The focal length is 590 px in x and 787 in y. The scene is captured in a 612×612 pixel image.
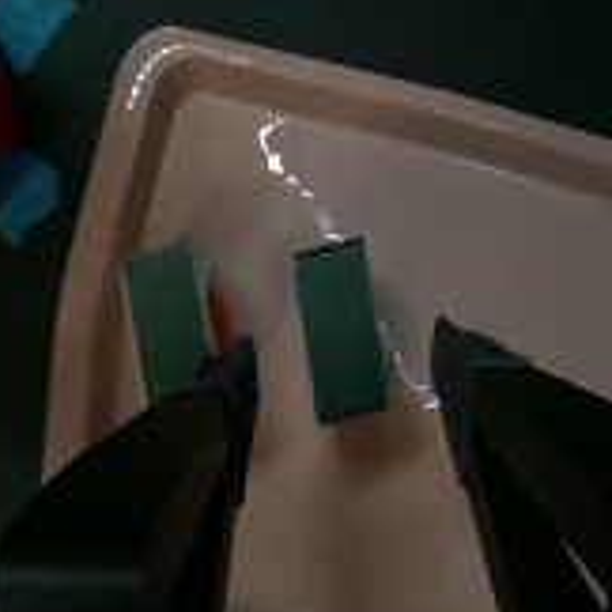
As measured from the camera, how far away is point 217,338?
19.8 centimetres

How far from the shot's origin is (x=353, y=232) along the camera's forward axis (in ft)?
0.744

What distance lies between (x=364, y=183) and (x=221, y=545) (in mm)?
139

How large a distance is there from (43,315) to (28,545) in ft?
0.534

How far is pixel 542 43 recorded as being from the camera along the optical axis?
0.237m

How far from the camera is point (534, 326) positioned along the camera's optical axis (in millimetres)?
226

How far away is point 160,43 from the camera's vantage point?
0.723 ft

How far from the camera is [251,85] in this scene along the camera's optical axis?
0.734 ft

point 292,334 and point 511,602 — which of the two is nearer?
point 511,602

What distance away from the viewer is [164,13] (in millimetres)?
232

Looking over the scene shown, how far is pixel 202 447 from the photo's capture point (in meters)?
0.097

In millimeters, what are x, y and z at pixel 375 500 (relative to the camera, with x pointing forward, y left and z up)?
(220, -26, -54)

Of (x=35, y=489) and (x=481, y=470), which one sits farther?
(x=35, y=489)

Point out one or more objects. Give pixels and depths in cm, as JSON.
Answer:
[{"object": "pink tray", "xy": [549, 224], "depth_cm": 22.9}]

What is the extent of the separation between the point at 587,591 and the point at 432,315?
124 millimetres

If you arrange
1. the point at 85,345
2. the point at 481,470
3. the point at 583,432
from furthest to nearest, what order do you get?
1. the point at 85,345
2. the point at 481,470
3. the point at 583,432

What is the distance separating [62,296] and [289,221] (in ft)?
0.282

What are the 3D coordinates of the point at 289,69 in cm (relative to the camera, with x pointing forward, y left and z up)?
(21.9, 0.6, 6.6)
